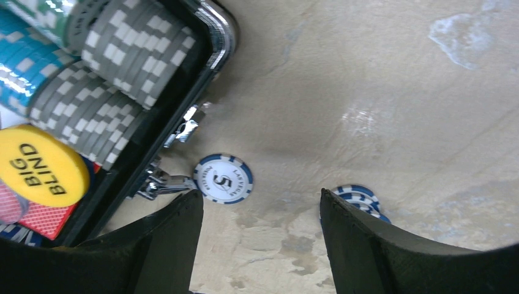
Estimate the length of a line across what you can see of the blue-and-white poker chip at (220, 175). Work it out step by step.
True size ≈ 4.0 cm
Opposite edges: (203, 158), (244, 199)
Apparent size = √((244 - 203)² + (199 - 158)²) = 58 px
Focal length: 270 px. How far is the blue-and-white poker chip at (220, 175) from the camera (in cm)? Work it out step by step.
Depth = focal length × true size / apparent size = 270 × 4.0 / 58 = 18.6 cm
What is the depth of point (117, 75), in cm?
10.1
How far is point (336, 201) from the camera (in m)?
0.119
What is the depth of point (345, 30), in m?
0.129
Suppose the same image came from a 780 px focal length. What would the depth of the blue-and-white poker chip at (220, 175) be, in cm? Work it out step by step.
Depth = focal length × true size / apparent size = 780 × 4.0 / 58 = 53.8 cm
